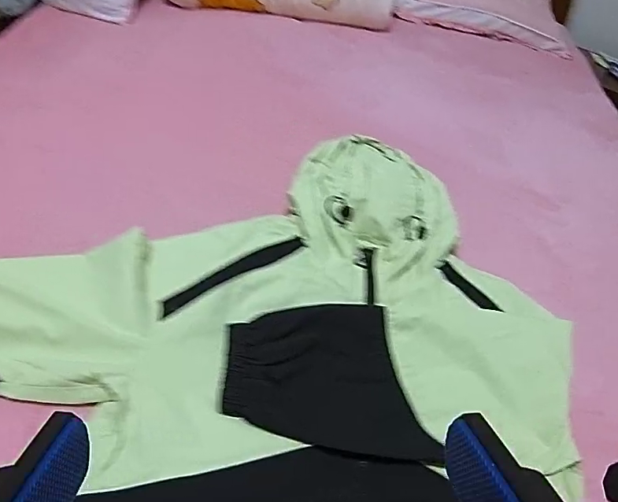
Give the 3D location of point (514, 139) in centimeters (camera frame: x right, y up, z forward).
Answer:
(43.2, 23.6, 93.5)

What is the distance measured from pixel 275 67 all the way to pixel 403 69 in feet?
1.01

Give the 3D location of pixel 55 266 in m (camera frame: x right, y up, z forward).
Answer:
(-0.315, -0.015, 0.546)

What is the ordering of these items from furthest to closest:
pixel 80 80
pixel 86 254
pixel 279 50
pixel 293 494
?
pixel 279 50 > pixel 80 80 > pixel 86 254 > pixel 293 494

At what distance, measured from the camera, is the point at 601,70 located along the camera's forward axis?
1523 mm

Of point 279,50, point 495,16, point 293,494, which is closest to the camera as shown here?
point 293,494

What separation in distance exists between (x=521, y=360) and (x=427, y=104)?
61.9 cm

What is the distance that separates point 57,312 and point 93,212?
192 millimetres

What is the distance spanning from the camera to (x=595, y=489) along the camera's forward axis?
1.448 ft

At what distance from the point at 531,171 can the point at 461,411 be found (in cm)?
56.3

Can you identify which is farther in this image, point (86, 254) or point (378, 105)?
point (378, 105)

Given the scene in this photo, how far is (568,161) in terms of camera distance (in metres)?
0.92

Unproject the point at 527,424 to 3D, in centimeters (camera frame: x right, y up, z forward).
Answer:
(25.1, -19.0, 48.5)

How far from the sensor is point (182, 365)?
482mm

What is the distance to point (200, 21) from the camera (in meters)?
1.14

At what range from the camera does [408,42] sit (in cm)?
120.4

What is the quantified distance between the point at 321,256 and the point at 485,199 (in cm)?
34.4

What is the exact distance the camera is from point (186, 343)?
19.74 inches

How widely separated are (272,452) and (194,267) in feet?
0.81

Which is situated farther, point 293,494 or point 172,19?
point 172,19

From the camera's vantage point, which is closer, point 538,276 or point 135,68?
point 538,276

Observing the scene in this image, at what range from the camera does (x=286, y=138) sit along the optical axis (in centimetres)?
81.5

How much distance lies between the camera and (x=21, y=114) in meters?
0.80
